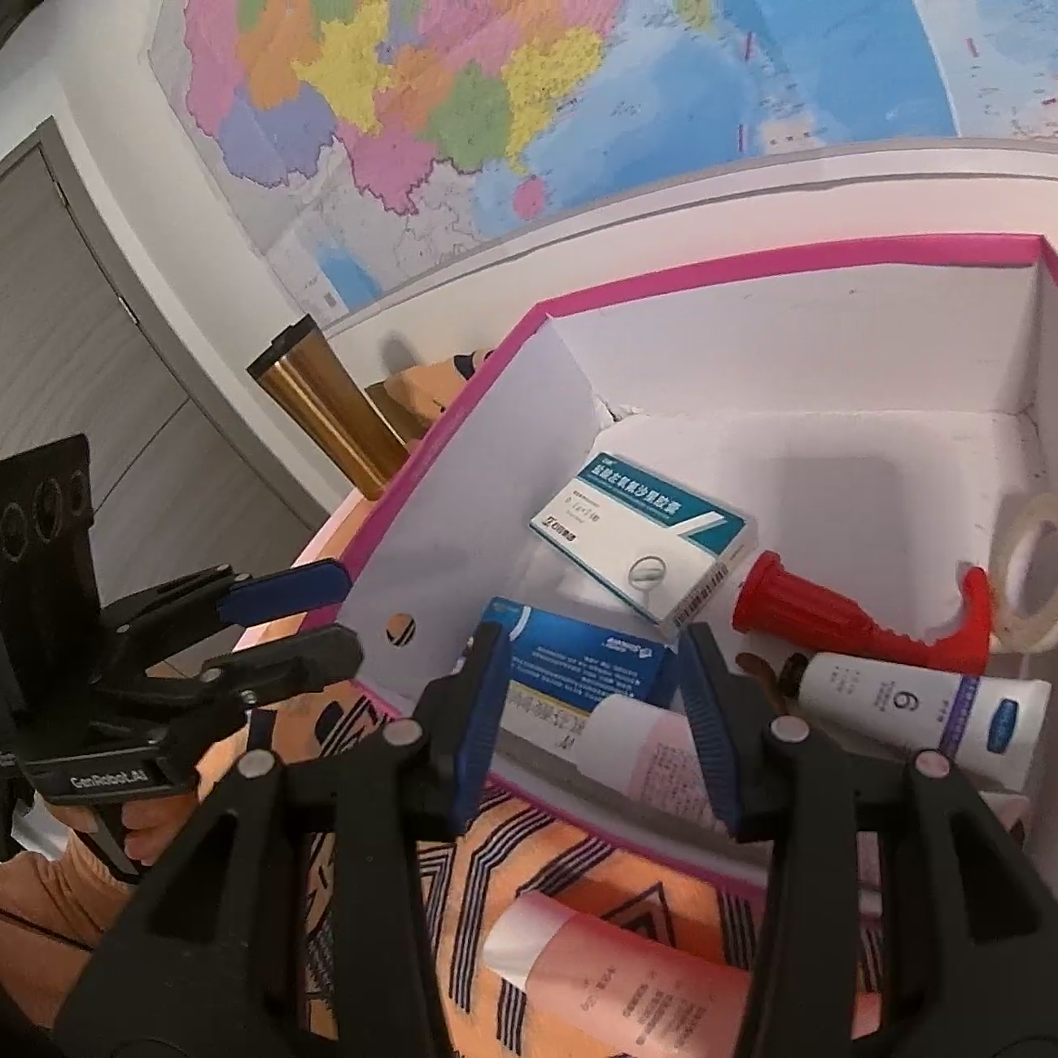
(1) If the white tube near (920, 702) were moved to the other side of the gold cylinder near (325, 400), which way would it travel in the picture, right or left?
[A] left
[B] right
Solution: A
(2) After turning this image a quarter turn counterclockwise, is the white tube near (920, 702) above or below the pale pink tube near (642, 756)?
[A] below
[B] above
Solution: B
(3) If I poke the red plastic horn near (838, 618) on its left side, will it slide toward the centre of the photo?
[A] no
[B] yes
Solution: A
